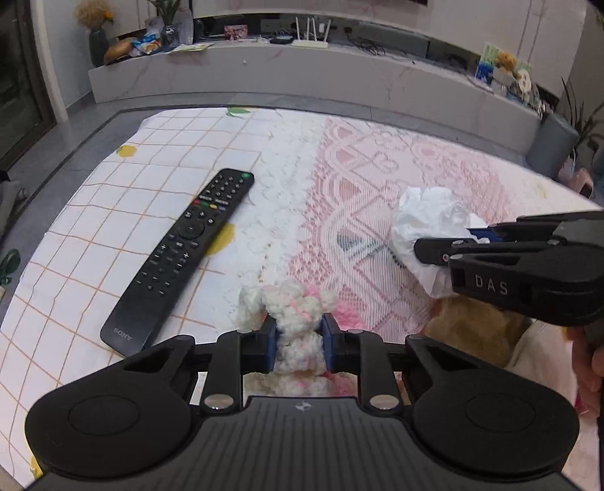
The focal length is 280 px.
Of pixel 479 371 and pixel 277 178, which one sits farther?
pixel 277 178

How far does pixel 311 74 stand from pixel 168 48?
36.25 inches

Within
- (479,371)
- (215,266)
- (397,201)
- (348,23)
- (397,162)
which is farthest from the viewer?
(348,23)

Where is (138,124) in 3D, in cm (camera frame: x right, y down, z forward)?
(-87.7, -68.6, 119.2)

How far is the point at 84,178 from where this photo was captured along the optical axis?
91.1cm

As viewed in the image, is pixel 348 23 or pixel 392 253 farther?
pixel 348 23

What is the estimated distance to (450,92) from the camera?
1173 millimetres

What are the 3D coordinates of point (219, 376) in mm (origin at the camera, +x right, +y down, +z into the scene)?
(-23, 34, 70)

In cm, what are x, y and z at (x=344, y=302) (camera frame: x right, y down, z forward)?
(3.1, 3.8, 21.6)

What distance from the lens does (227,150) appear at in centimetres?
33.3

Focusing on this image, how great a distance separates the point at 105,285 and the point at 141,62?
180.0cm

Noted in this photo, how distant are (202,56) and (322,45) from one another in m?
0.670

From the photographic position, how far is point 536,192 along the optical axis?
0.350 m

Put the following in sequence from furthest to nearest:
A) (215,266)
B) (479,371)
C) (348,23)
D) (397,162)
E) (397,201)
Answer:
(348,23) → (397,162) → (397,201) → (215,266) → (479,371)

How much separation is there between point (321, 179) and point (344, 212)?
54 millimetres

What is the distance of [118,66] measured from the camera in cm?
124.0

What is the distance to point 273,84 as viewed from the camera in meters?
1.343

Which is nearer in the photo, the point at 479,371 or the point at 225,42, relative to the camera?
the point at 479,371

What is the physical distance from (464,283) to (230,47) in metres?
1.605

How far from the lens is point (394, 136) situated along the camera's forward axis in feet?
1.265

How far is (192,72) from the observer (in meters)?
1.303

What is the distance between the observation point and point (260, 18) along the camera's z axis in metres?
1.220

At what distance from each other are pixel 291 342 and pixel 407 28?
174.1 centimetres
